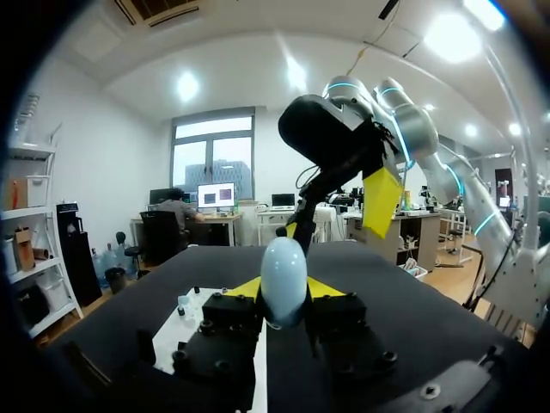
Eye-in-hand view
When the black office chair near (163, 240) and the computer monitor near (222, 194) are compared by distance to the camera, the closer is the black office chair.
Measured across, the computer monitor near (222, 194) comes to 301 millimeters.
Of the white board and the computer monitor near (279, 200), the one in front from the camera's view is the white board.
